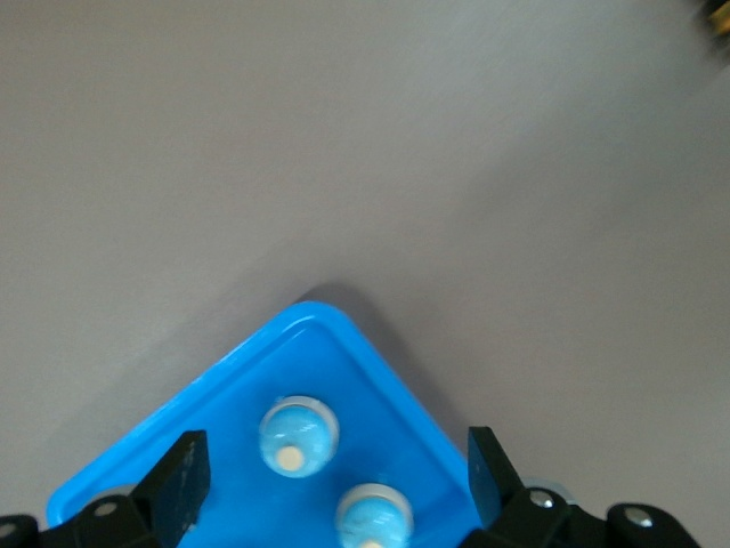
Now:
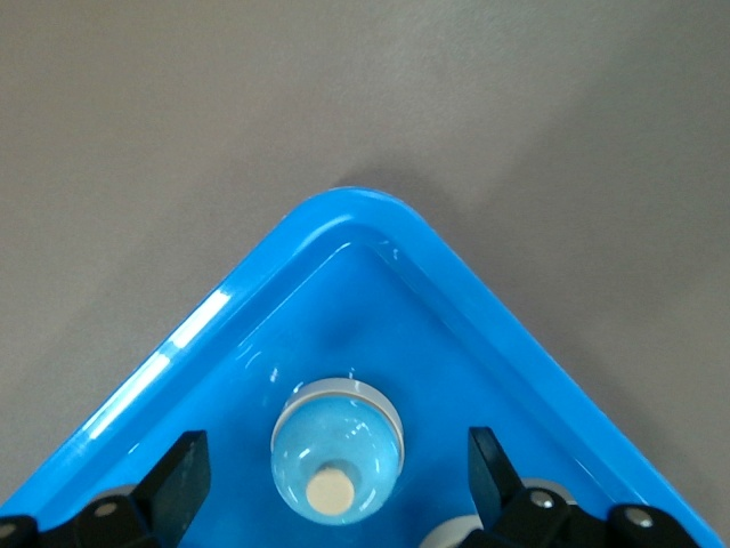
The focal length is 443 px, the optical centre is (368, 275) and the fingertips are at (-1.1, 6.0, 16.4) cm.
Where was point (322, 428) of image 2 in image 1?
[288, 424]
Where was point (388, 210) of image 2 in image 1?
[333, 318]
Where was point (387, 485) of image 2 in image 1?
[323, 459]
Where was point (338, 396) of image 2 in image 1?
[300, 407]
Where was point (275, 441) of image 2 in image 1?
[263, 427]
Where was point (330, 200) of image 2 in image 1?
[303, 307]
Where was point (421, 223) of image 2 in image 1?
[350, 326]
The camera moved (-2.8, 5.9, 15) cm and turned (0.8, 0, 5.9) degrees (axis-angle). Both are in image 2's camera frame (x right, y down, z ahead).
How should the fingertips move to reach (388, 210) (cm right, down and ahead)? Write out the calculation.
Same point in image 1: (333, 318)
Lens distortion: small
Corrected for the turn = (333, 318) rotated by (-0.8, 0, -5.9) degrees = (338, 328)
Parallax in y = 328 - 210 = 118 px
Pixels from centre = 328 - 275 = 53 px
Depth = (focal length * move down - pixels from centre * move ahead) / parallax = (443 * 5.9 - 53 * 15) / 118 = (2613.7 - 795) / 118 = 1818.7 / 118 = 15.4 cm
Right of the camera = (x - centre x) * depth / focal length = (388 - 368) * 15.4 / 443 = 0.7 cm
Down from the camera = (y - centre y) * depth / focal length = (210 - 275) * 15.4 / 443 = -2.3 cm
Offset = (right, down, depth) - fingertips = (0.7, -2.3, 15.4) - (-1.1, 6.0, 16.4) = (1.8, -8.3, -1.0) cm
Would the fingertips close on that exact spot? no
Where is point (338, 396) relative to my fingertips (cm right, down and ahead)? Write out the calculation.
Same point in image 1: (300, 407)
Lens distortion: small, but the parallax is too slight for a reliable depth
Estimated depth ~ 18.2 cm
Right of the camera = (x - centre x) * depth / focal length = (338 - 368) * 18.2 / 443 = -1.2 cm
Down from the camera = (y - centre y) * depth / focal length = (396 - 275) * 18.2 / 443 = 5.0 cm
Offset = (right, down, depth) - fingertips = (-1.2, 5.0, 18.2) - (-1.1, 6.0, 16.4) = (-0.1, -1.0, 1.8) cm
Would the fingertips close on that exact spot? no
